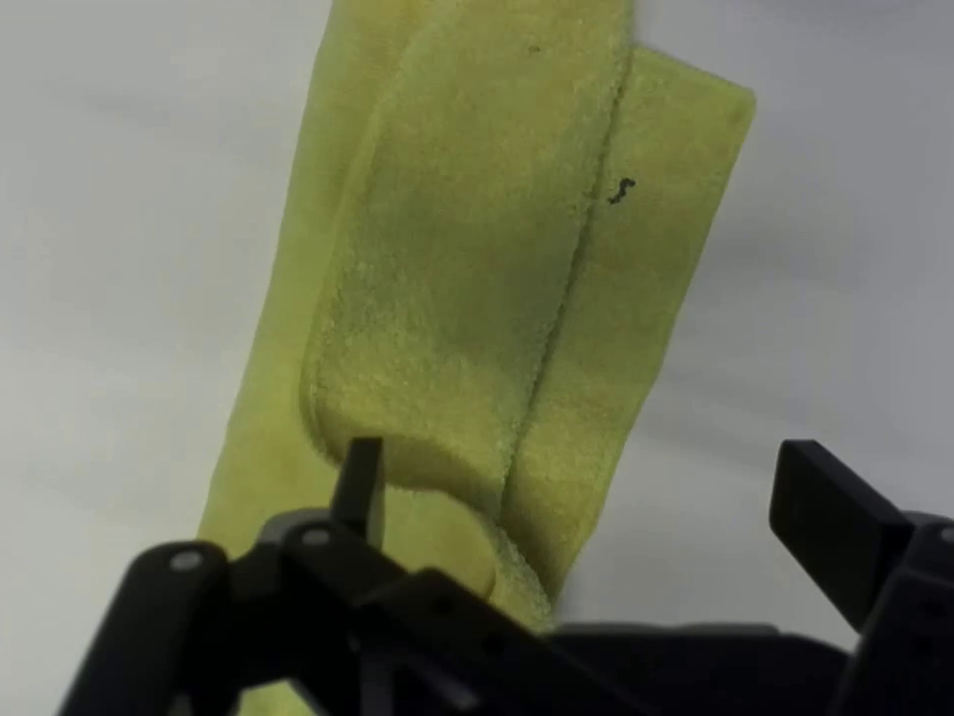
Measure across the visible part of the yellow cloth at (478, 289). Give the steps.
Real span ≈ 13.4 cm
Opposite edges: (279, 240), (668, 336)
Span in pixels = √((668 − 279)² + (336 − 240)²) = 401 px
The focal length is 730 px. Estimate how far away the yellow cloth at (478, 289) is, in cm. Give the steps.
Depth = focal length × real span / span in pixels = 730 × 13.4 / 401 = 24.4 cm
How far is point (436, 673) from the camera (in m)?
0.082
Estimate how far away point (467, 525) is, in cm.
24.5
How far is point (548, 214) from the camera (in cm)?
24.1
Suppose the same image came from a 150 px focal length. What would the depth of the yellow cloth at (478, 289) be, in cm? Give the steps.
Depth = focal length × real span / span in pixels = 150 × 13.4 / 401 = 5.0 cm
